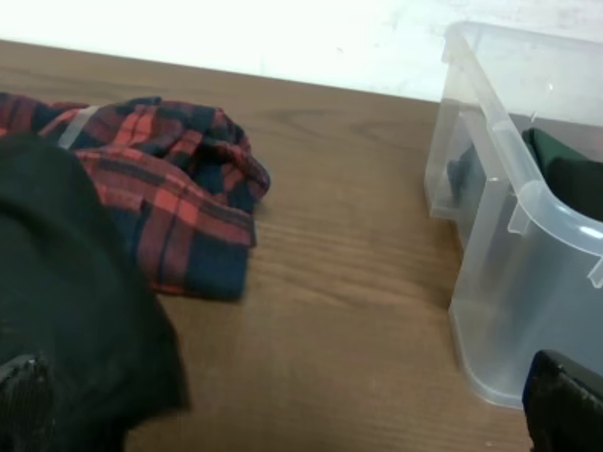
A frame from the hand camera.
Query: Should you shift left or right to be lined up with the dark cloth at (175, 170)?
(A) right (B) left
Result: B
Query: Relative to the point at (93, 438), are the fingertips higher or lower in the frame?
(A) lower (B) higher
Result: B
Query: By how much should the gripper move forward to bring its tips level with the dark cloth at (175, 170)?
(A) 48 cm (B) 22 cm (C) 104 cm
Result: B
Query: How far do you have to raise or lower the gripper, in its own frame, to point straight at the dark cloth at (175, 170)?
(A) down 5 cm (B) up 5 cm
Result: A
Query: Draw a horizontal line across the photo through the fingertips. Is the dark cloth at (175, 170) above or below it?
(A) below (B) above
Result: B
